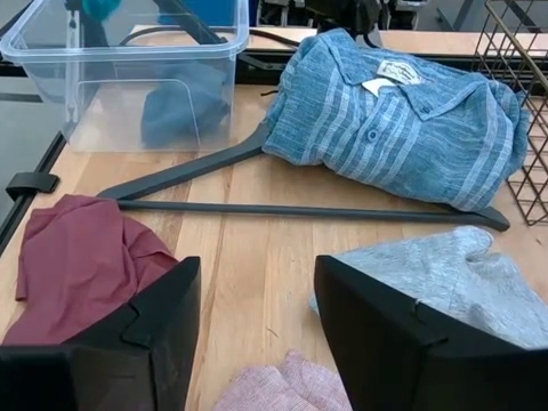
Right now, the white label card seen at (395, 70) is 16.8 inches from the gripper tips.
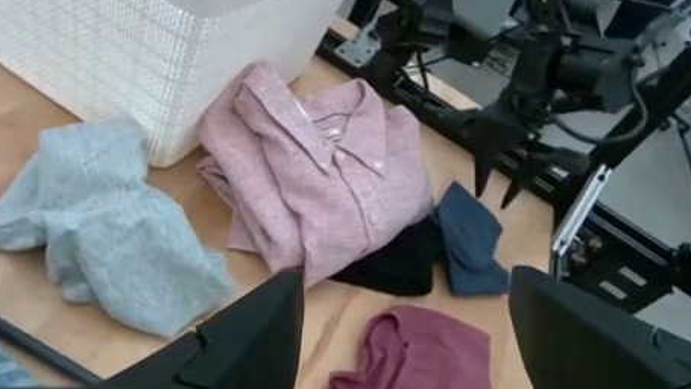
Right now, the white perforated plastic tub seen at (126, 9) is 15.0 inches from the gripper tips.
